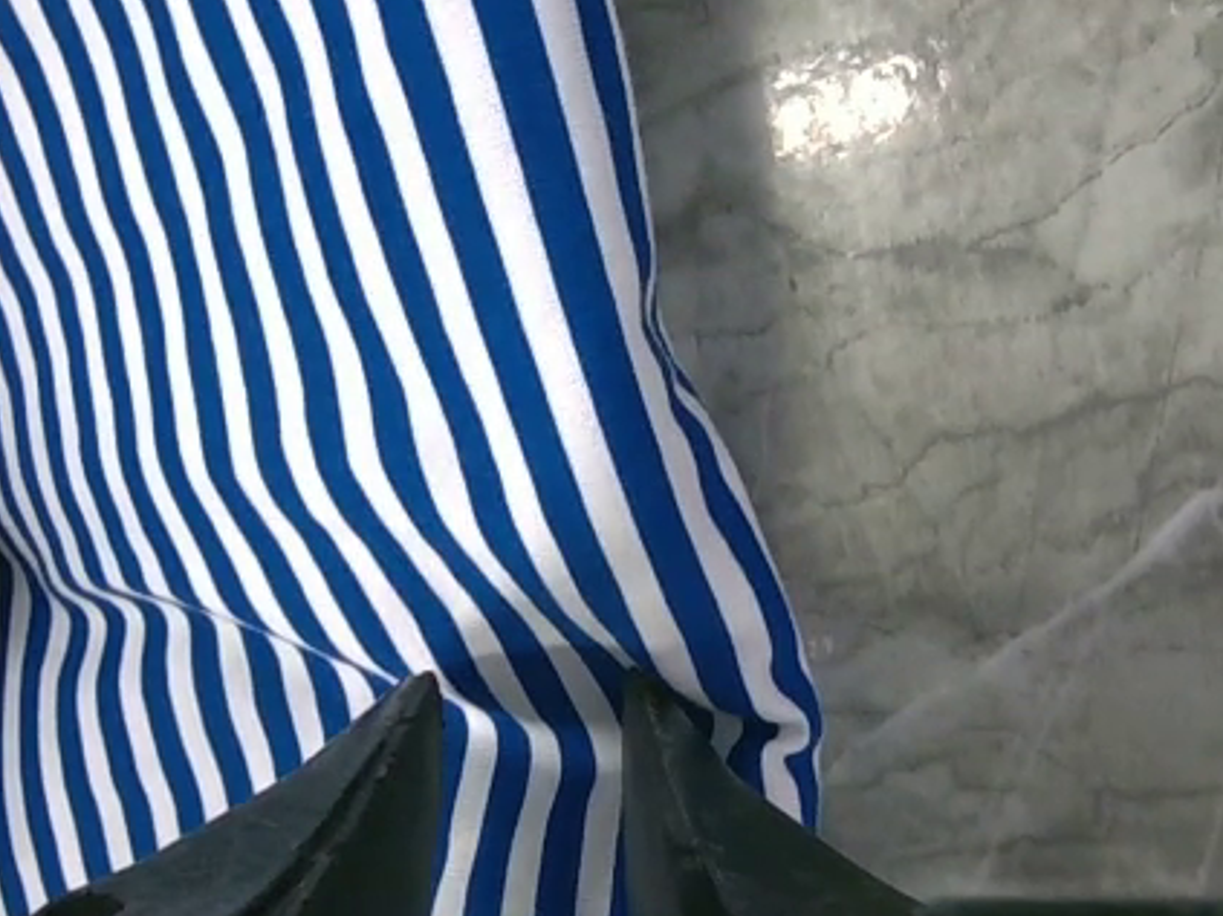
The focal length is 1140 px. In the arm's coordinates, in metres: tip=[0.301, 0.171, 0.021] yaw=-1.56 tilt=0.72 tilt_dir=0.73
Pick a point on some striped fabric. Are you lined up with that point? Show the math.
Striped fabric: pixel (172, 226)
Going straight down, the gripper lands at: (529, 707)
Offset right in the image ≈ -0.057 m
Offset up in the image ≈ 0.059 m
Image right, in the arm's axes = (cos(yaw), sin(yaw)) = (cos(-1.56), sin(-1.56)) = (0.011, -1.000)
Image up, in the arm's axes = (-sin(yaw), cos(yaw)) = (1.000, 0.011)
Move = offset right × image right + offset up × image up = -0.057 × (0.011, -1.000) + 0.059 × (1.000, 0.011) = (0.058, 0.058) m
Goal = tip + move = (0.301, 0.171) + (0.058, 0.058) = (0.359, 0.229) m
Distance to move = √(0.058² + 0.058²) = 0.082 m
Lined up (within 0.02 m)? 0.082 ≥ 0.02, so no
